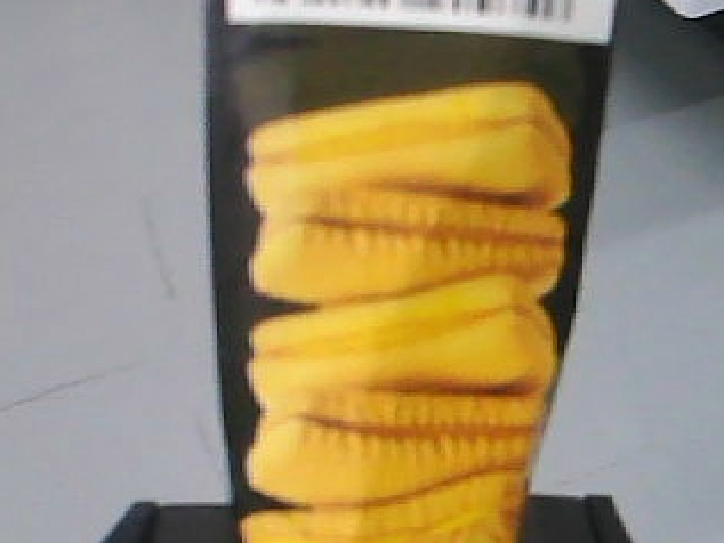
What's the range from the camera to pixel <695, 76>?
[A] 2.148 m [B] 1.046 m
A

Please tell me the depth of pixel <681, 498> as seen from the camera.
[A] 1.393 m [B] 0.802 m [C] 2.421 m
A

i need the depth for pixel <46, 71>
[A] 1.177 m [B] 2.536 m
B

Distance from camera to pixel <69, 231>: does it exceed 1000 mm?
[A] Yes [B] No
A

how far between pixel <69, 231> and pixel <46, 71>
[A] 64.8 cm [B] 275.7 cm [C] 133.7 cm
A

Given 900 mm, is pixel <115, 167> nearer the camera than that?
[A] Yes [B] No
B

